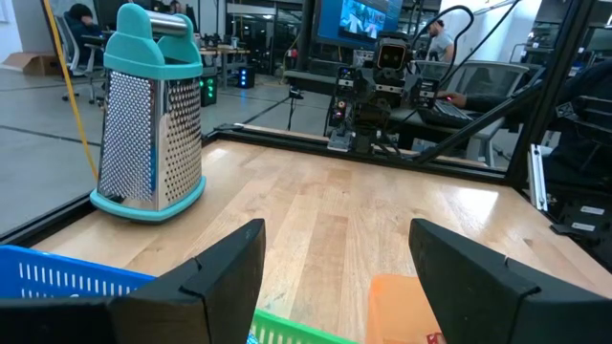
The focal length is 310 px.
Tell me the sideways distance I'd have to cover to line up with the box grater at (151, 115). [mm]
Maybe 193 mm to the left.
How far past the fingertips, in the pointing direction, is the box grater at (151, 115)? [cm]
26.1 cm ahead.
